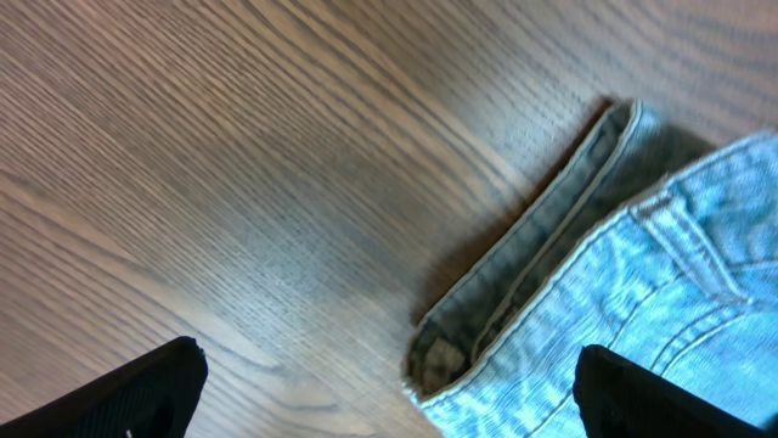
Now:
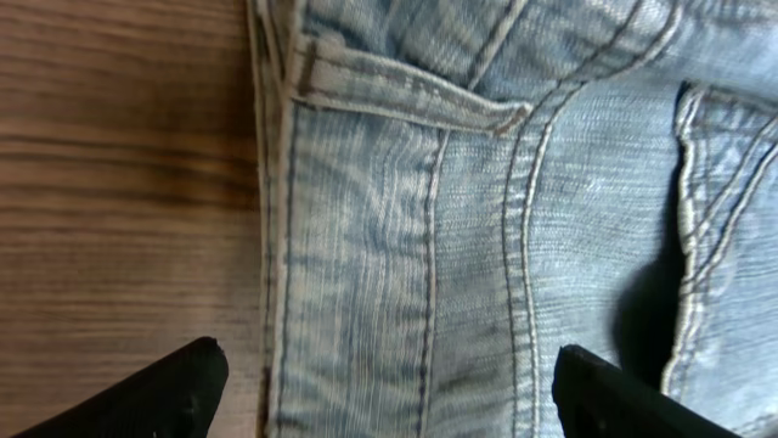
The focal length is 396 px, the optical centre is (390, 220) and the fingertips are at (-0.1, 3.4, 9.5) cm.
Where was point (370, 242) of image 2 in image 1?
[598, 304]
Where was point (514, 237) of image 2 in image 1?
[665, 359]
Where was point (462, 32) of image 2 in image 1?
[754, 247]
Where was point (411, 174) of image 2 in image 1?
[644, 284]
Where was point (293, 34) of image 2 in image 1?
[662, 187]
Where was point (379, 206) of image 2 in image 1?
[616, 289]
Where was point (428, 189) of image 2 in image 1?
[644, 298]
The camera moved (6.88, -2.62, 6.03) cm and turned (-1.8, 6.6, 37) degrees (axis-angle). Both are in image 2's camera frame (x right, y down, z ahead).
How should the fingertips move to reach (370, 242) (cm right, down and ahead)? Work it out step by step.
Match in image 1: (598, 304)
Lens distortion: small
Without the rotation = (598, 304) rotated by (1.8, -6.6, -37) degrees = (550, 168)
Disparity in x = 550 - 370 = 180 px
Pixels from centre = 550 - 390 = 160 px
Depth = (focal length * move right - pixels from centre * move ahead) / disparity = (396 * 6.88 - 160 * 6.03) / 180 = (2724.48 - 964.8) / 180 = 1759.68 / 180 = 9.8 cm
Right of the camera = (x - centre x) * depth / focal length = (370 - 390) * 9.8 / 396 = -0.5 cm
Down from the camera = (y - centre y) * depth / focal length = (242 - 220) * 9.8 / 396 = 0.5 cm
From the fingertips = (right, down, depth) - fingertips = (-0.5, 0.5, 9.8) - (-0.1, 3.4, 9.5) = (-0.4, -2.9, 0.3) cm
Is that point where the fingertips would close? no
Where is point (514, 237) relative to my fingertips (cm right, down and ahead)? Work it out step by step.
Match in image 1: (665, 359)
Lens distortion: small
Without the rotation = (665, 359) rotated by (1.8, -6.6, -37) degrees = (625, 172)
Disparity in x = 625 - 514 = 111 px
Pixels from centre = 625 - 390 = 235 px
Depth = (focal length * move right - pixels from centre * move ahead) / disparity = (396 * 6.88 - 235 * 6.03) / 111 = (2724.48 - 1417.05) / 111 = 1307.43 / 111 = 11.8 cm
Right of the camera = (x - centre x) * depth / focal length = (514 - 390) * 11.8 / 396 = 3.7 cm
Down from the camera = (y - centre y) * depth / focal length = (237 - 220) * 11.8 / 396 = 0.5 cm
From the fingertips = (right, down, depth) - fingertips = (3.7, 0.5, 11.8) - (-0.1, 3.4, 9.5) = (3.8, -2.9, 2.3) cm
Is that point where the fingertips would close? no
